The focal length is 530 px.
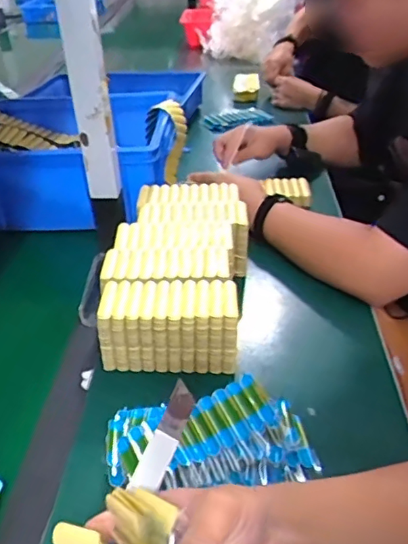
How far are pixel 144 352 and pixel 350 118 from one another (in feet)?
2.578

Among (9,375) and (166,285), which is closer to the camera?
(166,285)

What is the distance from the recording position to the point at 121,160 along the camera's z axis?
0.829m

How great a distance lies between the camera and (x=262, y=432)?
48.8cm

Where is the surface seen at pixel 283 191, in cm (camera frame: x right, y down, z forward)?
(15.0, -15.3, 101.8)

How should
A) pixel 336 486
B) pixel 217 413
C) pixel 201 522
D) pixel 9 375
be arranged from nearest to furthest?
1. pixel 201 522
2. pixel 336 486
3. pixel 217 413
4. pixel 9 375

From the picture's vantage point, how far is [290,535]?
1.209ft

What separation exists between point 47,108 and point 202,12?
122.3 centimetres

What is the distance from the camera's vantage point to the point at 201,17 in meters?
2.091

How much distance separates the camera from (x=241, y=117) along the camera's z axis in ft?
4.493

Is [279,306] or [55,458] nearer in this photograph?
[55,458]

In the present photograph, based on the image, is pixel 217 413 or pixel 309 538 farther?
pixel 217 413

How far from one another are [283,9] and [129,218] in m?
1.694

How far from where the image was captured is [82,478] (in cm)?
52.1

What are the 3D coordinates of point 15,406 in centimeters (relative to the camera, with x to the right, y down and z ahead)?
(-31.0, 22.2, 85.3)

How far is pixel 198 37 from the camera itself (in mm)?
2135

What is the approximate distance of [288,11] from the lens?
85.46 inches

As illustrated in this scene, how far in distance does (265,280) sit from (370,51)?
42.9cm

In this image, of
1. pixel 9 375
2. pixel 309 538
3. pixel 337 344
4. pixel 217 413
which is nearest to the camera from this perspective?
pixel 309 538

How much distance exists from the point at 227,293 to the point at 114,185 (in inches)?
10.74

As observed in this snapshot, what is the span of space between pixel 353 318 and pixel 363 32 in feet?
1.465

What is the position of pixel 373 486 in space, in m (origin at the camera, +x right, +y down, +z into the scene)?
(0.130, 0.165, 0.413)

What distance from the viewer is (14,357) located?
2.975 feet
